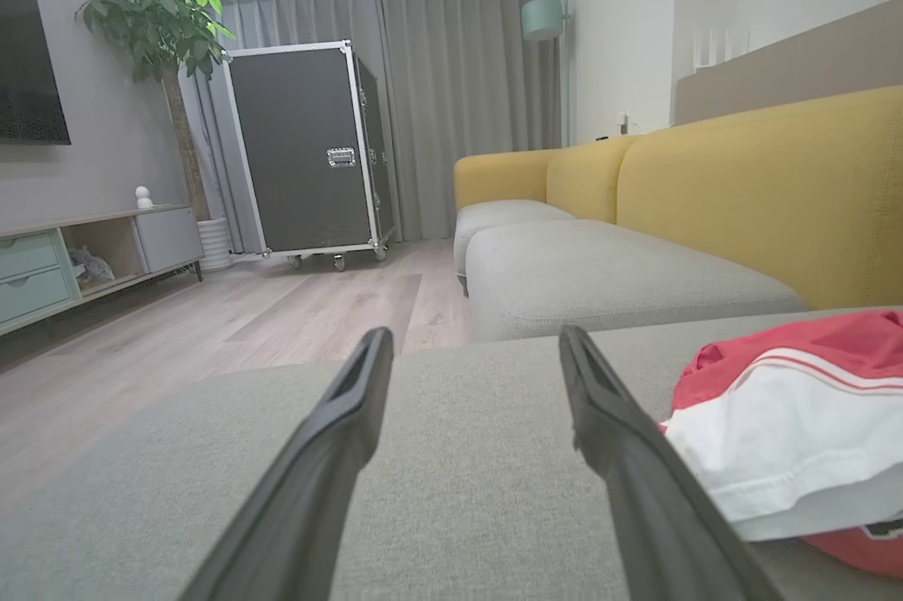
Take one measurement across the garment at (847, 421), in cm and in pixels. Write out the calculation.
Physical size ≈ 13.9 cm
Opposite edges: (847, 314), (847, 562)
Size in the image = 562 − 314 = 248 px
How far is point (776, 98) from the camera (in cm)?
126.2
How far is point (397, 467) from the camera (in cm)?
30.6
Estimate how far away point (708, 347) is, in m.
0.37
